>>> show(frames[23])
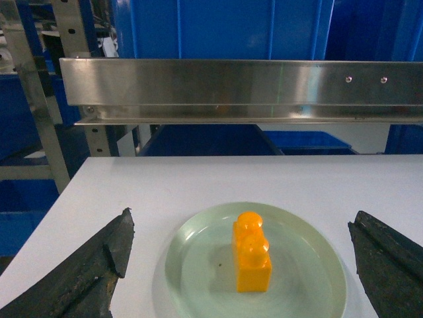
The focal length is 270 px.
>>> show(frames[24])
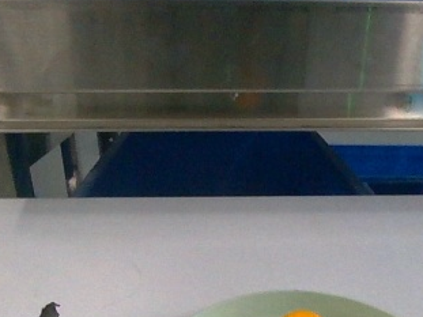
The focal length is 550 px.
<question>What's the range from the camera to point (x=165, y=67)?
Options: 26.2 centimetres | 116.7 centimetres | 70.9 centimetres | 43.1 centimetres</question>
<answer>43.1 centimetres</answer>
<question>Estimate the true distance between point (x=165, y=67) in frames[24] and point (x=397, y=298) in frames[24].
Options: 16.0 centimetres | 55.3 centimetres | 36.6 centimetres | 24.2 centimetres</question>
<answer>24.2 centimetres</answer>
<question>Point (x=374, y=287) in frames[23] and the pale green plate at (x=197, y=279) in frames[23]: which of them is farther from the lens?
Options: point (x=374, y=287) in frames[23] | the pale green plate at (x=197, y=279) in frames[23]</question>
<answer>the pale green plate at (x=197, y=279) in frames[23]</answer>
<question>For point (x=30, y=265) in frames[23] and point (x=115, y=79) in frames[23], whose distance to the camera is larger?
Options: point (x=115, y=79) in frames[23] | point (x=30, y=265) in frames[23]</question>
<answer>point (x=115, y=79) in frames[23]</answer>
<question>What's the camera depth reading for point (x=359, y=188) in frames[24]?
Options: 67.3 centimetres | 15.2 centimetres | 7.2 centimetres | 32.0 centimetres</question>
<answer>67.3 centimetres</answer>
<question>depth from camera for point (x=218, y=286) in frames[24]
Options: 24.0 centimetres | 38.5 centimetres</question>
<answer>38.5 centimetres</answer>
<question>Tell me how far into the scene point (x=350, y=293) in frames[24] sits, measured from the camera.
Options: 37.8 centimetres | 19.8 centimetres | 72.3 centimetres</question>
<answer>37.8 centimetres</answer>
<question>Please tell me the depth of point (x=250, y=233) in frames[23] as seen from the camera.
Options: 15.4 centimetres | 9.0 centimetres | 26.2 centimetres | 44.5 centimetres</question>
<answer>26.2 centimetres</answer>
